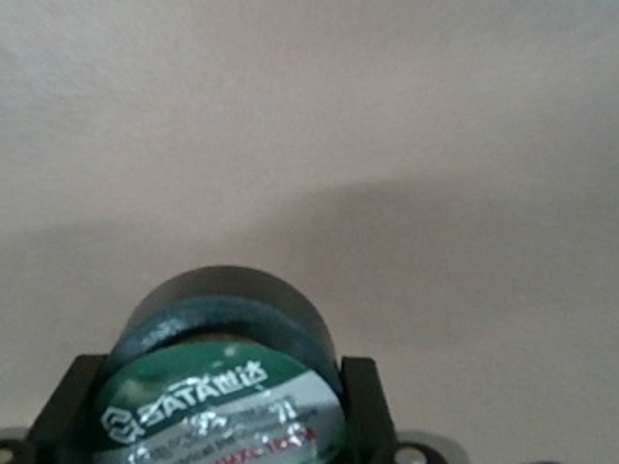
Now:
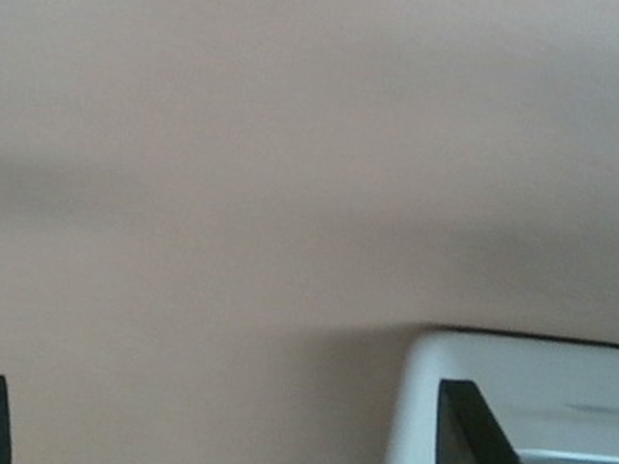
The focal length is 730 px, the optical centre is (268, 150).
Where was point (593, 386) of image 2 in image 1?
out of view
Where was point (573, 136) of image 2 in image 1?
out of view
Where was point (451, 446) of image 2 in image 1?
on the gripper
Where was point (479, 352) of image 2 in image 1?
out of view
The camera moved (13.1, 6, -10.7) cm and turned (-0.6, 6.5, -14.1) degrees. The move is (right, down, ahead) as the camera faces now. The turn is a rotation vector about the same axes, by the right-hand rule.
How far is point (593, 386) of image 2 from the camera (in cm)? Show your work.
Same point in image 1: out of view, so can't triangulate
Estimated depth ≈ 32.2 cm
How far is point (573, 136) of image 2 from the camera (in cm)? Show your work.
Same point in image 1: out of view, so can't triangulate
Estimated depth ≈ 35.5 cm
